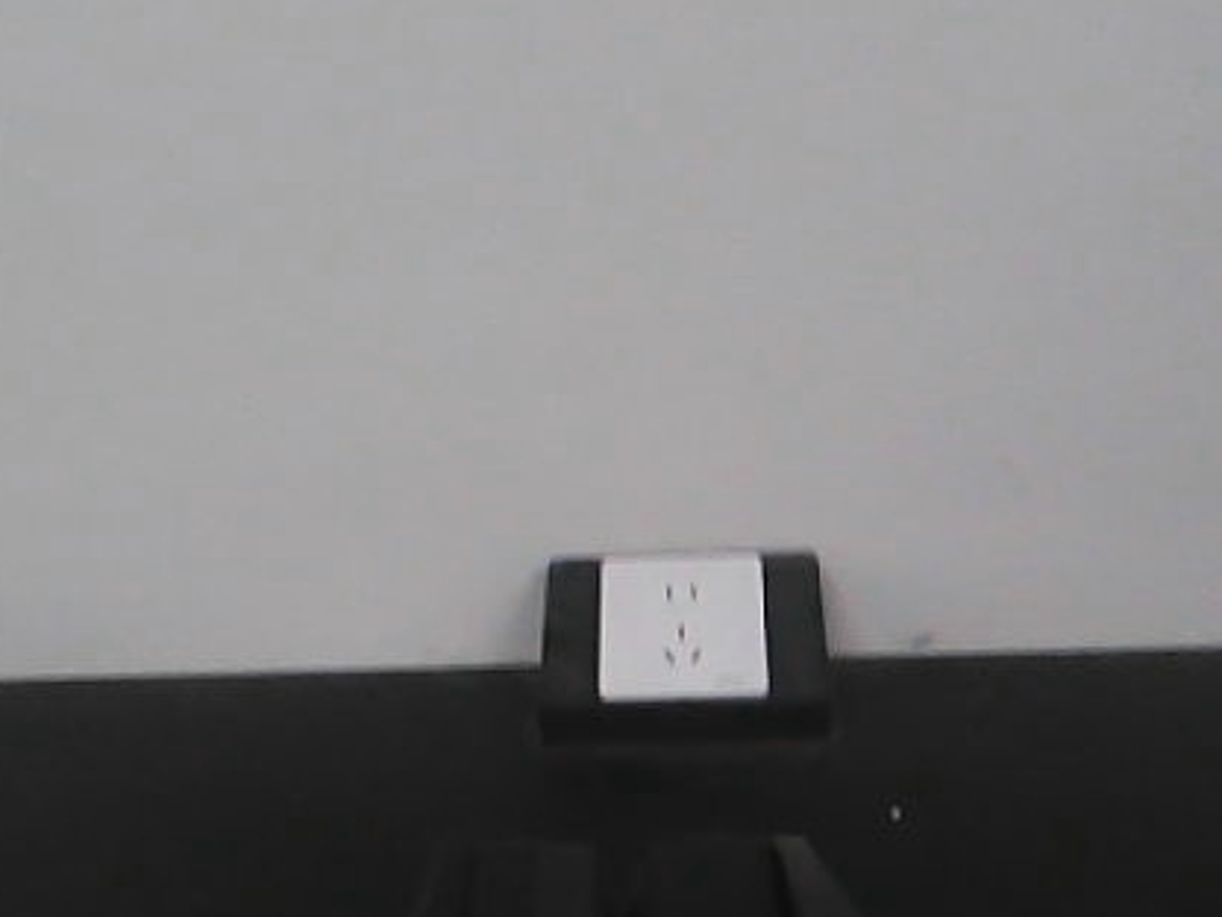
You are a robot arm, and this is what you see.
Q1. From this photo, how wide is the wall socket seen at x=682, y=618, in cm? Tell me briefly.
A1. Just about 8.5 centimeters.

Q2. How far back from the lens is the wall socket seen at x=682, y=618, in cm? Tell me briefly.
A2. 75.6 centimeters or so.

